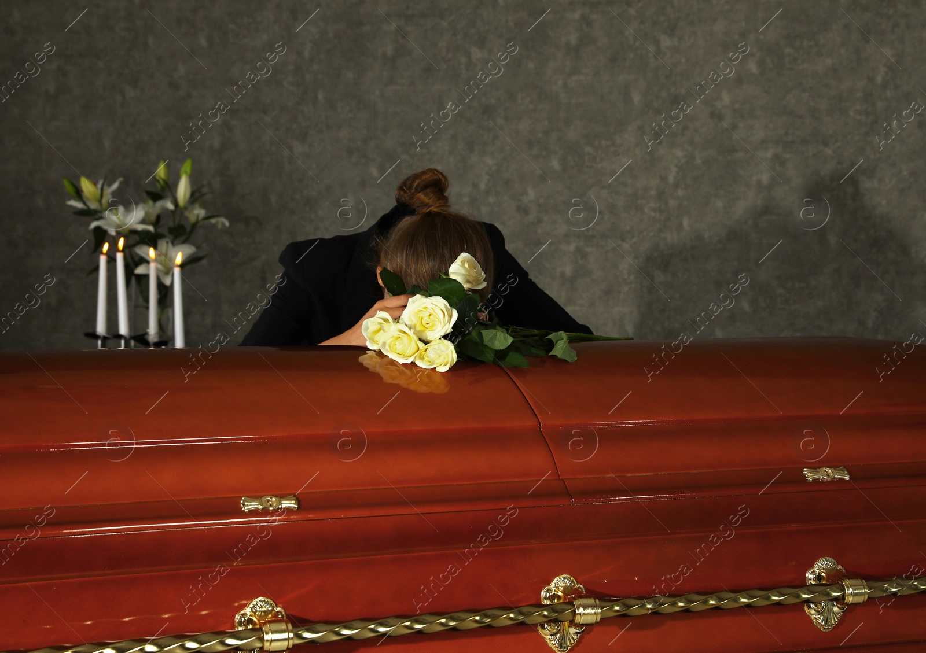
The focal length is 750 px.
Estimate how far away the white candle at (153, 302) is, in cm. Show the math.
Endpoints: (153, 248), (153, 345)
Real size ≈ 30.0 cm
Size in pixels = 345 - 248 = 97 px
Depth = focal length · real size / size in pixels = 750 · 30.0 / 97 = 232.0 cm
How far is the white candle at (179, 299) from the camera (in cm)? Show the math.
Endpoints: (176, 254), (179, 348)
Real size ≈ 28.1 cm
Size in pixels = √((179 - 176)² + (348 - 254)²) = 94 px
Depth = focal length · real size / size in pixels = 750 · 28.1 / 94 = 224.2 cm
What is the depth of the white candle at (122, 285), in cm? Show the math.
Endpoints: (120, 236), (124, 348)
Real size ≈ 32.6 cm
Size in pixels = √((124 - 120)² + (348 - 236)²) = 112 px
Depth = focal length · real size / size in pixels = 750 · 32.6 / 112 = 218.3 cm
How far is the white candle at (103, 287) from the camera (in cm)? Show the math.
Endpoints: (102, 246), (101, 346)
Real size ≈ 29.2 cm
Size in pixels = √((102 - 101)² + (346 - 246)²) = 100 px
Depth = focal length · real size / size in pixels = 750 · 29.2 / 100 = 219.0 cm
